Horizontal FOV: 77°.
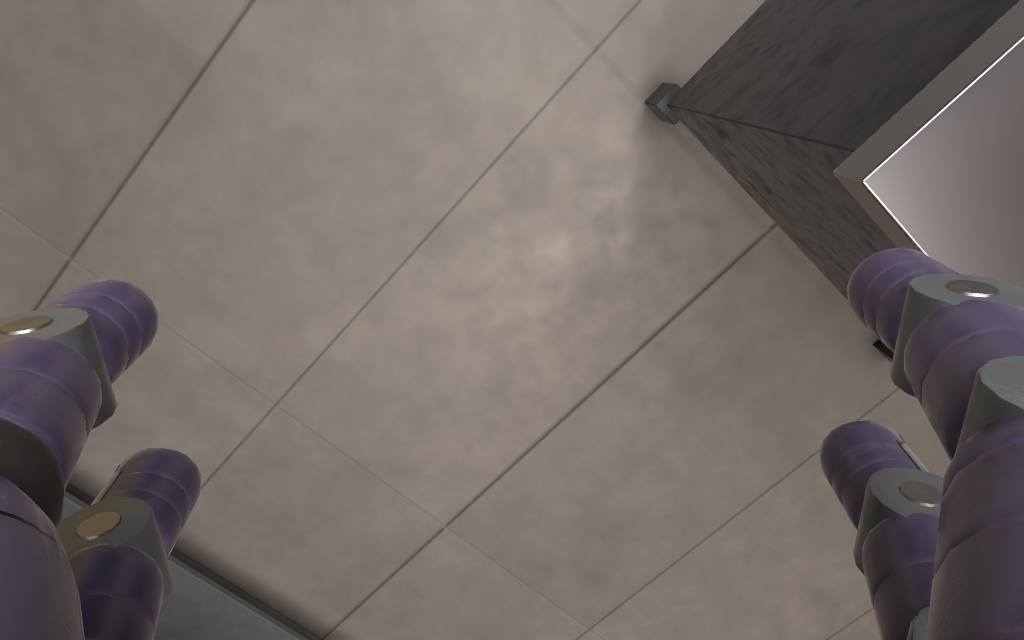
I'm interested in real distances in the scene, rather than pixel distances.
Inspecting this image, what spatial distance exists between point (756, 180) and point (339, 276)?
2.405 feet

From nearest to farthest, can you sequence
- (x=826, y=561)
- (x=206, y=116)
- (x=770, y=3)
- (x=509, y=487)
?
1. (x=770, y=3)
2. (x=206, y=116)
3. (x=509, y=487)
4. (x=826, y=561)

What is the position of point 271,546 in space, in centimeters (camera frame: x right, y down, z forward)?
(-53.3, 50.2, 141.6)

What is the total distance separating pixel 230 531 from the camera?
4.590 ft

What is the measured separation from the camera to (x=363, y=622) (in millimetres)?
1502

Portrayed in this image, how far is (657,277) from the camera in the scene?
1.20 meters

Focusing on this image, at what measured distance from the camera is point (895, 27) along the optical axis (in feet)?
1.80

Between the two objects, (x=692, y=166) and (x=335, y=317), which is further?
(x=335, y=317)

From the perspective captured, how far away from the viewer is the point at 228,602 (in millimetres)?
1351

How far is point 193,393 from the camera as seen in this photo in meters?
1.27

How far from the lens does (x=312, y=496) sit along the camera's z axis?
1368mm

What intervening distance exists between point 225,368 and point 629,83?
3.024ft

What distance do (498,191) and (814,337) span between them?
677mm

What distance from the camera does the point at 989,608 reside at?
5.1 cm

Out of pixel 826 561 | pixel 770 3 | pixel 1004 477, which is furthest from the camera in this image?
pixel 826 561

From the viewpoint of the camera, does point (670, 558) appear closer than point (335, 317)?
No

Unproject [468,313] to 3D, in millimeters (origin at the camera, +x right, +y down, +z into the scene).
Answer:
(-83, -12, 1217)

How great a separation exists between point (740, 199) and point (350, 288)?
73.0 centimetres

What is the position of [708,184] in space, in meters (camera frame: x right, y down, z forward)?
(0.348, -0.240, 1.132)

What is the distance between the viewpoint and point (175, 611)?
1358 mm

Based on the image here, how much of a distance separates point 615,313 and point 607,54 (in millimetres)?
459

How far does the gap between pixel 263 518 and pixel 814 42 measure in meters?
1.33

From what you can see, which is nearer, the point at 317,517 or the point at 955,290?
the point at 955,290
